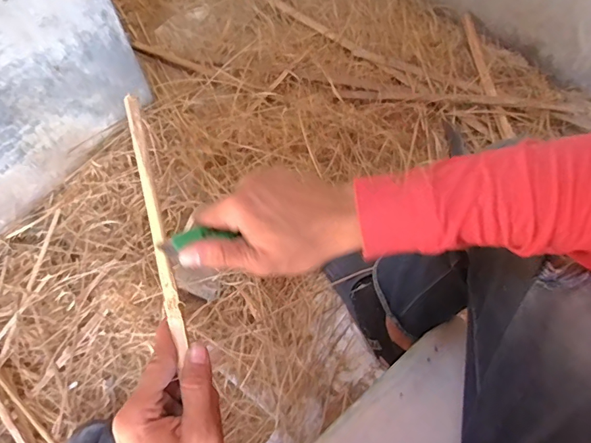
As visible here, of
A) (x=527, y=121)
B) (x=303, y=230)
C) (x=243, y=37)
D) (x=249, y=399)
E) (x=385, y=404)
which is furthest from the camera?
(x=243, y=37)

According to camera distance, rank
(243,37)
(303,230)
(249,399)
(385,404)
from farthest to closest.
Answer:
(243,37) > (249,399) > (385,404) > (303,230)

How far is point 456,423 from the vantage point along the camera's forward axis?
0.562 metres

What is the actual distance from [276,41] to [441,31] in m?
0.437

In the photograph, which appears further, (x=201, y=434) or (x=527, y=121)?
(x=527, y=121)

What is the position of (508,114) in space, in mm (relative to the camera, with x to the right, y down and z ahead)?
(500, -251, 1023)

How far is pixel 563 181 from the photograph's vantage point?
0.325 m

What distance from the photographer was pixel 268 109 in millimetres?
1007

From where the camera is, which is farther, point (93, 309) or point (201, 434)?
point (93, 309)

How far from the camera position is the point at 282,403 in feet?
2.633

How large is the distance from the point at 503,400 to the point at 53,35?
2.819 feet

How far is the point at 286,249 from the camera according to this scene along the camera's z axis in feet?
1.109

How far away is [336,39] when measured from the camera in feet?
3.794

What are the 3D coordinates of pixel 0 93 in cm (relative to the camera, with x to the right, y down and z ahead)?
(-49.1, -21.3, 72.6)

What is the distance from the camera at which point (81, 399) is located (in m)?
0.829

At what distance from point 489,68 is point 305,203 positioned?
96.2 centimetres

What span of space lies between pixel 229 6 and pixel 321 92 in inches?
17.10

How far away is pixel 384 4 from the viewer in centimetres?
121.0

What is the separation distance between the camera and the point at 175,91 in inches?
41.43

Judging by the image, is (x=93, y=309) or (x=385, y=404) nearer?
(x=385, y=404)

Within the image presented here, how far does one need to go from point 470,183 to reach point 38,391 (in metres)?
0.854

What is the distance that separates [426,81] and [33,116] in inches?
34.20

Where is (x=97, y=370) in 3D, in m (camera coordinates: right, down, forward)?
(-0.384, 0.288, 0.843)
